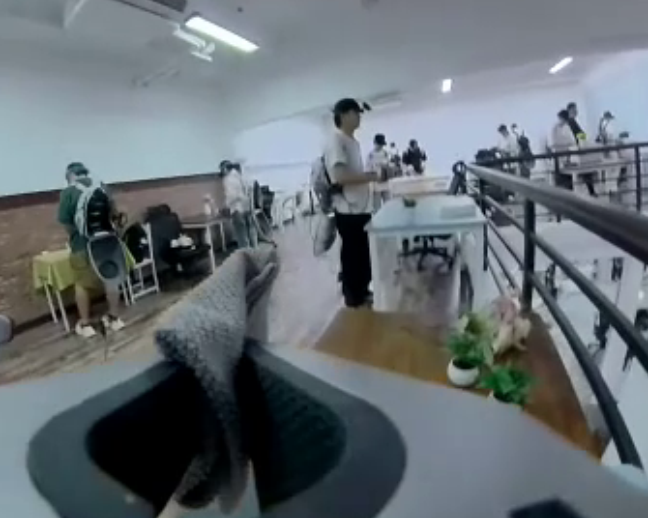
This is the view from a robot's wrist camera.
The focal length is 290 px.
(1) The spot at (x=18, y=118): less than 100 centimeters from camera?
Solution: No
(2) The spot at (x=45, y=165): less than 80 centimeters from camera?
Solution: No
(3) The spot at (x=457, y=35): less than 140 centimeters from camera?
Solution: No
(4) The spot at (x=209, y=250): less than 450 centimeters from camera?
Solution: Yes
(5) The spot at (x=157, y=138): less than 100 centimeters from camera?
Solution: No
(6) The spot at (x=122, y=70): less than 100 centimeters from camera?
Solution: No
